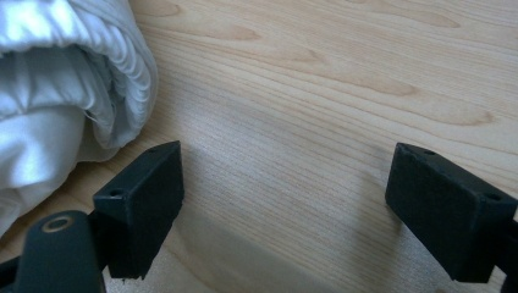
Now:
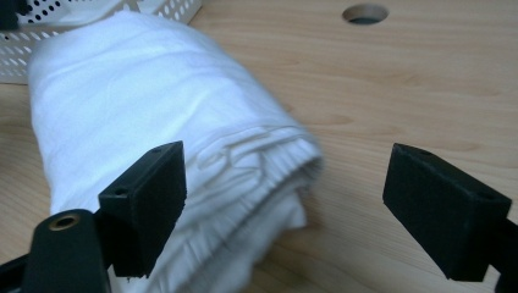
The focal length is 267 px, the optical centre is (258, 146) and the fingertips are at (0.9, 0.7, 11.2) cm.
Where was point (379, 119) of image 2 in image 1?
[297, 39]
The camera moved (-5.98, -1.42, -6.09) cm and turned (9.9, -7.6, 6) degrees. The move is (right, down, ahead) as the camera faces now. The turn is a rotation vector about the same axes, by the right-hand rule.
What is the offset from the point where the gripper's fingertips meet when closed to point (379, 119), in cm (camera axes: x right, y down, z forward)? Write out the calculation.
In image 1: (297, 39)
Lens distortion: small
With the camera's turn undone = (297, 39) rotated by (-9.9, 7.6, -6) degrees = (322, 82)
Parallax in x = 322 - 379 = -57 px
Pixels from centre = 322 - 258 = 64 px
Depth = (focal length * move right - pixels from centre * move ahead) / parallax = (267 * (-5.98) - 64 * (-6.09)) / (-57) = (-1596.66 - (-389.76)) / (-57) = -1206.9 / (-57) = 21.2 cm
Right of the camera = (x - centre x) * depth / focal length = (379 - 258) * 21.2 / 267 = 9.6 cm
Down from the camera = (y - centre y) * depth / focal length = (119 - 146) * 21.2 / 267 = -2.1 cm
From the fingertips = (right, down, depth) - fingertips = (9.6, -2.1, 21.2) - (0.9, 0.7, 11.2) = (8.7, -2.8, 10.0) cm
Between the fingers? no
